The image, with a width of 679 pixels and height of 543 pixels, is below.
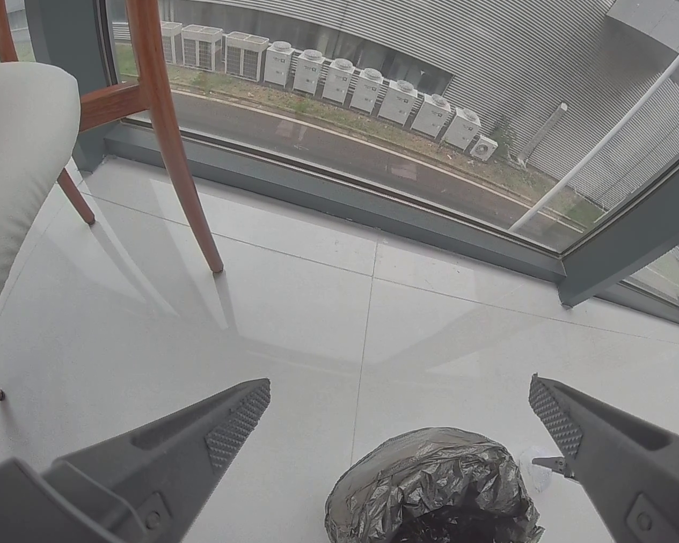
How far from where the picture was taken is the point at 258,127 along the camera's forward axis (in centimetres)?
60.4

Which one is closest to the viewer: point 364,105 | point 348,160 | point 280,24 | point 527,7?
point 527,7

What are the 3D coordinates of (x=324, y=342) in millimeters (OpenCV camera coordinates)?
(-31, 137, 542)

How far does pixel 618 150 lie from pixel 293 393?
885 millimetres

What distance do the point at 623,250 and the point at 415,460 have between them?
782 mm

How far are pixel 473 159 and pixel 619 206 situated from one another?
1.599 ft

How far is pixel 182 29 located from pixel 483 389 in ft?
3.313

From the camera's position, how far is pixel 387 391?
519 mm

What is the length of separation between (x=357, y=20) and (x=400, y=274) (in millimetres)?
536

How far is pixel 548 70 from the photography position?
343 mm

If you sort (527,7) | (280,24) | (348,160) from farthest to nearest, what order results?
(348,160)
(280,24)
(527,7)

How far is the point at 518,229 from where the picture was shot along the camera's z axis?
708 mm

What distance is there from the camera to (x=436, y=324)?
1.997 ft

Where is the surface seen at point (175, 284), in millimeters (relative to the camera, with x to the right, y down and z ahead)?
(-328, 30, 529)

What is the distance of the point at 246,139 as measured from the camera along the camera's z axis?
638 mm

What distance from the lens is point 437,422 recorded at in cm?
50.4

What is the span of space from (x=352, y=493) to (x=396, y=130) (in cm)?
62.8

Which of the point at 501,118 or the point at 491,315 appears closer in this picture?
the point at 501,118

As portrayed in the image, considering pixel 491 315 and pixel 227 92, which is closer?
pixel 227 92

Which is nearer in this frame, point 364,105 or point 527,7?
point 527,7

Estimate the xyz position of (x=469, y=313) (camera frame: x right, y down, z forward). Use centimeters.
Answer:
(31.7, 10.8, 64.0)

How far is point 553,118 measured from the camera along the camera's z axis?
16.49 inches

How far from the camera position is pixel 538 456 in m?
0.448
